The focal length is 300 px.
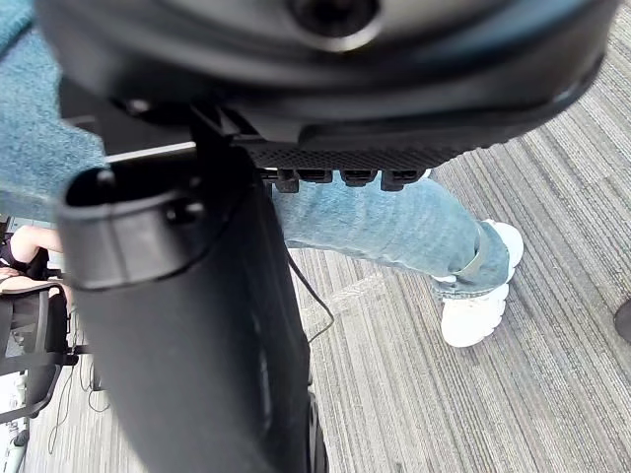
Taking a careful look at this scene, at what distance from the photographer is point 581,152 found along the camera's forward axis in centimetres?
53.4

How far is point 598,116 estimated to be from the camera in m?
0.525

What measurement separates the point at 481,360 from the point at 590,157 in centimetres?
42.0

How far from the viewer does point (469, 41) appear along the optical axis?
4.3 cm

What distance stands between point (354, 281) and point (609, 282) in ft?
1.654

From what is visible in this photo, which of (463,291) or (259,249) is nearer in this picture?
(259,249)

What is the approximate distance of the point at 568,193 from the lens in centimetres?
53.4

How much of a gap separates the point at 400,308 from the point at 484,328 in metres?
0.185

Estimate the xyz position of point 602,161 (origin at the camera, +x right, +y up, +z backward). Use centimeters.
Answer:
(48.9, 14.2, -51.1)

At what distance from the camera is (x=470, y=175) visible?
653mm

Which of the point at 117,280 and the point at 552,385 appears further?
the point at 552,385

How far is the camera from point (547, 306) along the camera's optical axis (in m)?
0.521

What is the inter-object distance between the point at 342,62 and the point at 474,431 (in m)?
0.699

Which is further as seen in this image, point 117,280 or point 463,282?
point 463,282

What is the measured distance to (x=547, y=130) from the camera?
57.5cm

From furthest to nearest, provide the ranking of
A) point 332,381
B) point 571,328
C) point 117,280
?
point 332,381
point 571,328
point 117,280

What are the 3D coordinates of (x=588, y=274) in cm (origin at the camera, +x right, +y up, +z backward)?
(44.6, -5.5, -49.6)

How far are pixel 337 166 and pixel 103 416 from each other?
2290 millimetres

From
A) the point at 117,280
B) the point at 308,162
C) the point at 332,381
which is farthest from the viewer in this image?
the point at 332,381

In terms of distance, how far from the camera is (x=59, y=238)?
1.96 inches

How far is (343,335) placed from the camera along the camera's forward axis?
0.793 meters

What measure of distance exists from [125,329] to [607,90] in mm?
783

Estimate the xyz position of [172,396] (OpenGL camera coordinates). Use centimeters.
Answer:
(-2.7, -2.8, -5.4)
